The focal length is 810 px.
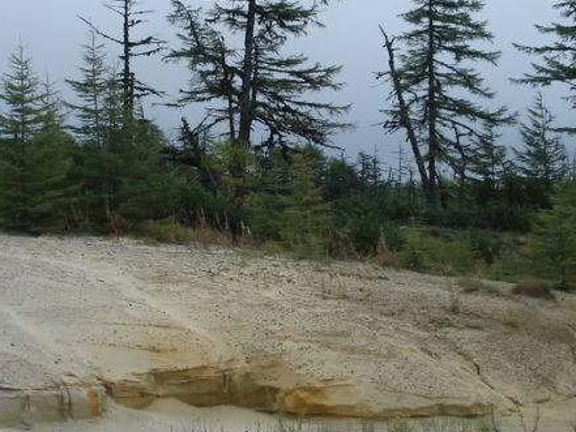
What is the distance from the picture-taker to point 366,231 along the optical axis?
61.6 ft

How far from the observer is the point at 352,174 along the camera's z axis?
1928 inches

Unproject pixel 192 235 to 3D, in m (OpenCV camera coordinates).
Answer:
(-1.81, 0.36, 15.33)

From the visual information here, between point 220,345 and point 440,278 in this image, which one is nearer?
point 220,345

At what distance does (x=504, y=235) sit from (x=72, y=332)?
20294 mm

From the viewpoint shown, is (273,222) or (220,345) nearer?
(220,345)

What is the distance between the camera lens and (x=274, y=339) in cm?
1055

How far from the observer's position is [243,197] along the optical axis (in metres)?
21.9

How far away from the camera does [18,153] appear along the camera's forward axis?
46.3 feet

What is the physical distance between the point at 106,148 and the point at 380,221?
8.97m

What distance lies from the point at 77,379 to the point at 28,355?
24.2 inches

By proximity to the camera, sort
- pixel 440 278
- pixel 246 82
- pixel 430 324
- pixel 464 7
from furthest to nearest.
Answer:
pixel 464 7 → pixel 246 82 → pixel 440 278 → pixel 430 324

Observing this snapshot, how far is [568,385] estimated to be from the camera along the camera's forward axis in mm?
11643

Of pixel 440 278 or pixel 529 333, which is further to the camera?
pixel 440 278

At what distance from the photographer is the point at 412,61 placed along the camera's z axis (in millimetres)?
33019

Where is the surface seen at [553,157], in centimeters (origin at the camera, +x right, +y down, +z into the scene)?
(1079, -243, 3331)

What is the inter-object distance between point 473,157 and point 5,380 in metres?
26.8

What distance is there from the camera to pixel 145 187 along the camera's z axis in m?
15.8

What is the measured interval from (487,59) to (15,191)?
2430cm

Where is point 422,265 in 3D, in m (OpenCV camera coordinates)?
(2.73, 0.99, 16.73)

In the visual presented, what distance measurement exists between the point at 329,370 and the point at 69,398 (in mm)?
3297

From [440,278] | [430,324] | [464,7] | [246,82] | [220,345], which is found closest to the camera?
[220,345]

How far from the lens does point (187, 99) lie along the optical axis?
28.4m
